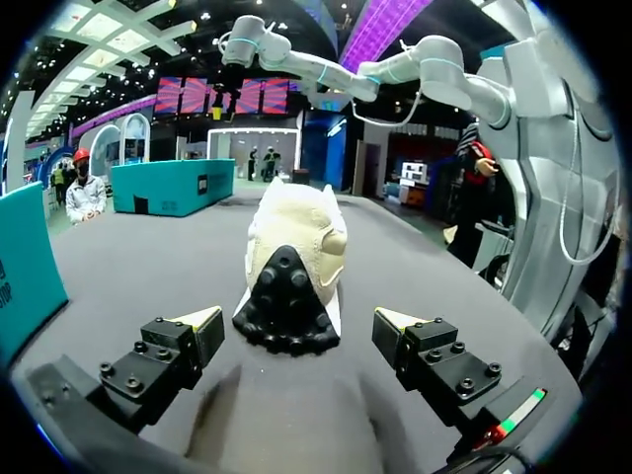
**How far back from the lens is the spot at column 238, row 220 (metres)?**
0.466

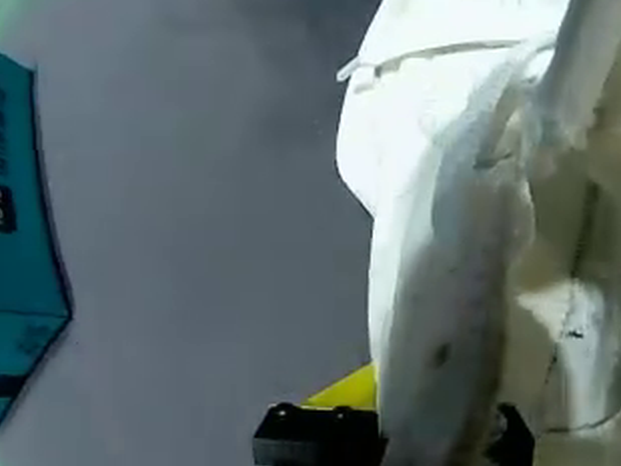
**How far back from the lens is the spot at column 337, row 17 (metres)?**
0.271

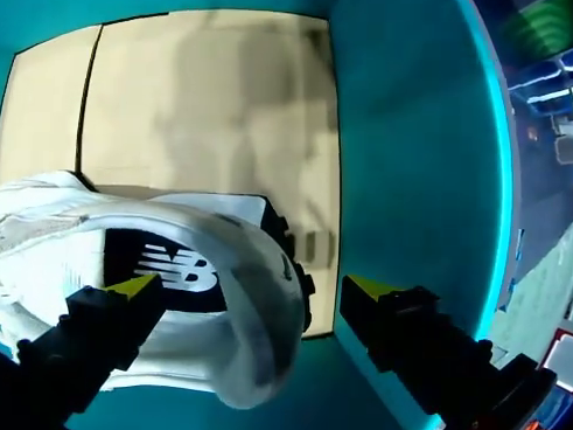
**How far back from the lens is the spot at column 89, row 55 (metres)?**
0.129

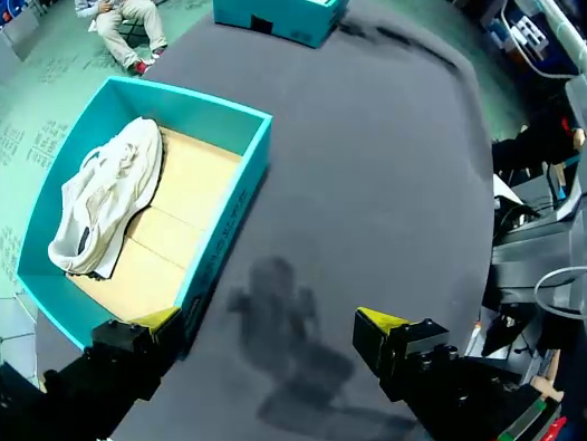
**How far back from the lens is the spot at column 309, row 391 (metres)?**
0.337

